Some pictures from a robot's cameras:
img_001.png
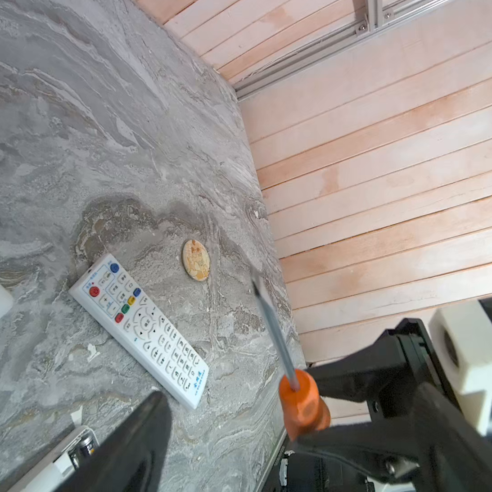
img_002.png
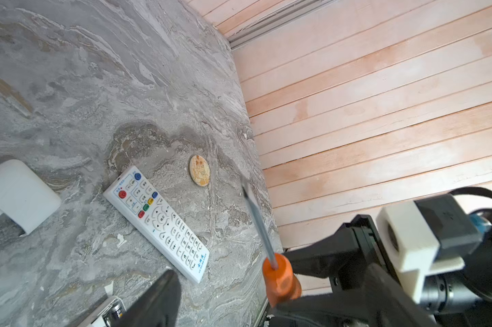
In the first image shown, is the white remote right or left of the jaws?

Left.

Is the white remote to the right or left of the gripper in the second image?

Left.

